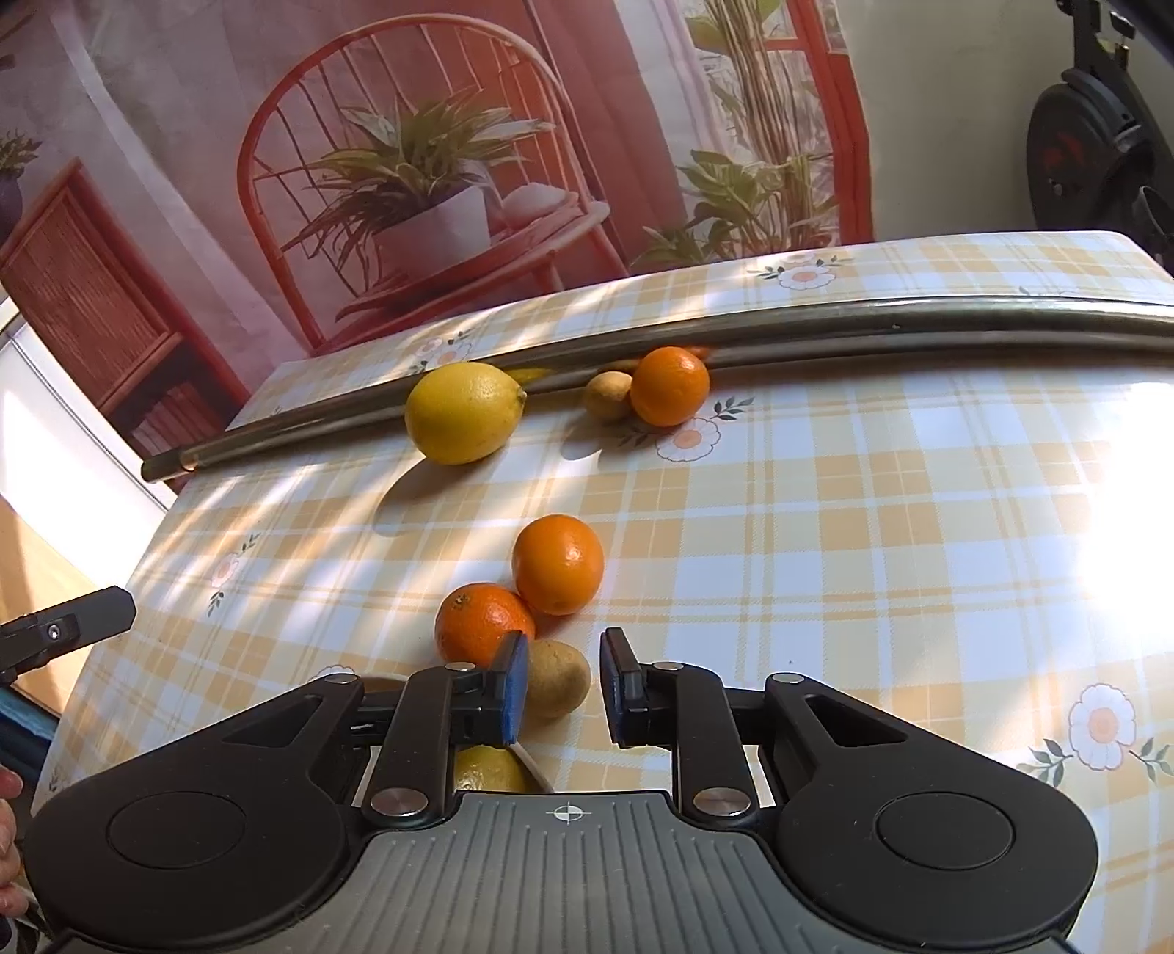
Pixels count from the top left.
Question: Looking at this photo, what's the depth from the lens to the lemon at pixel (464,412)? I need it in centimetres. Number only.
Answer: 26.2

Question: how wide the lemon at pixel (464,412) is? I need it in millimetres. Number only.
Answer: 57

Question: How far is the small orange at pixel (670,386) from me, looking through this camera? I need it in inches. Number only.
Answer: 9.4

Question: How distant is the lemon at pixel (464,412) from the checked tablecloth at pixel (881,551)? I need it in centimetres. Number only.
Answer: 19.6

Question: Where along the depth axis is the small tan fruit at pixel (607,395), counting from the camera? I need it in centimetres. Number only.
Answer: 25.9

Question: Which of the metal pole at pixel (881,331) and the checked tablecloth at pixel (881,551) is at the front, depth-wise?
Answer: checked tablecloth

